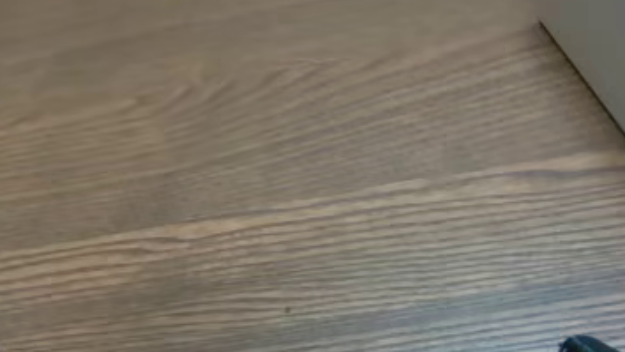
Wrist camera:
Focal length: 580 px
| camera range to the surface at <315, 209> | 30.4 cm |
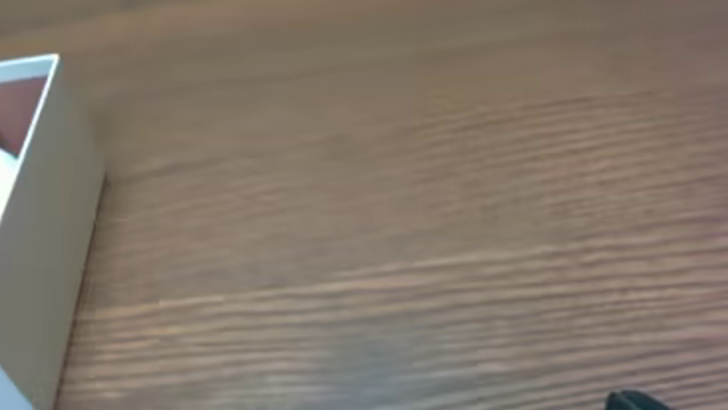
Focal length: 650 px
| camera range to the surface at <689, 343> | 31.5 cm |
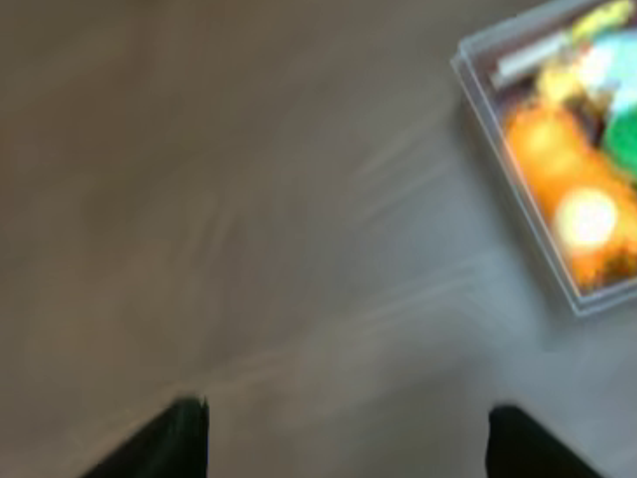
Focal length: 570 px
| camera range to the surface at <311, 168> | 50.2 cm |
